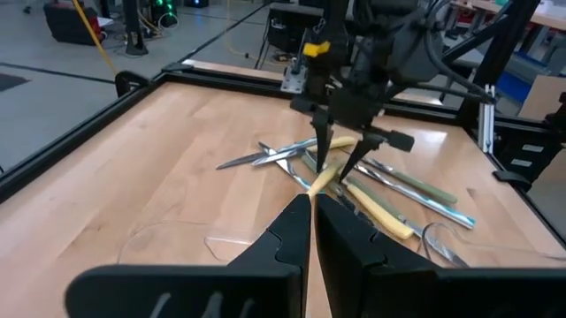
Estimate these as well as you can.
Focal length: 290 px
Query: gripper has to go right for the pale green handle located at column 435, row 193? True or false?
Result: True
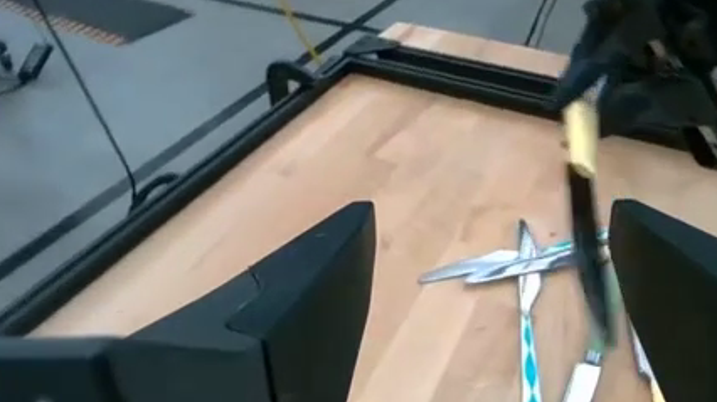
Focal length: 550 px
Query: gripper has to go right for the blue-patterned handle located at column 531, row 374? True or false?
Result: True
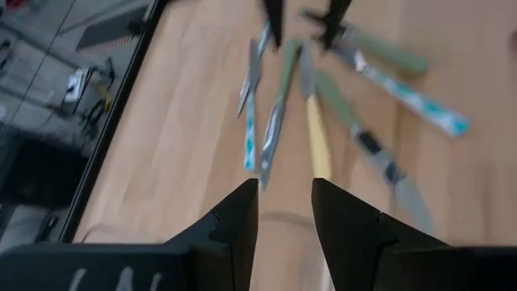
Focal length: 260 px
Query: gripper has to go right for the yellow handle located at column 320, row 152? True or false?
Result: True
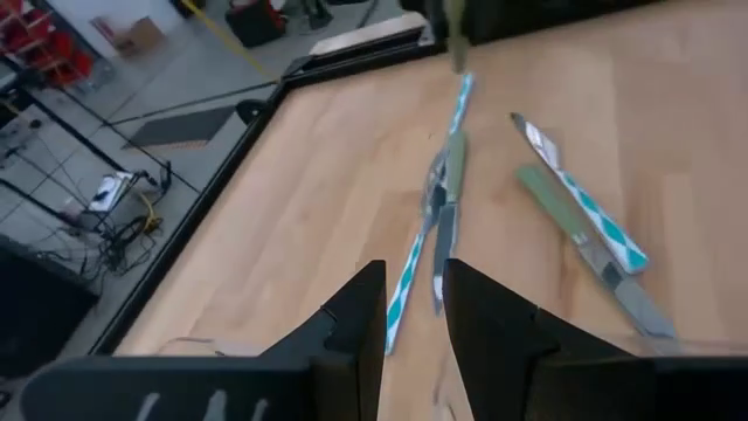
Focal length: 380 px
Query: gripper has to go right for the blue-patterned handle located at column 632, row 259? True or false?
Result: True
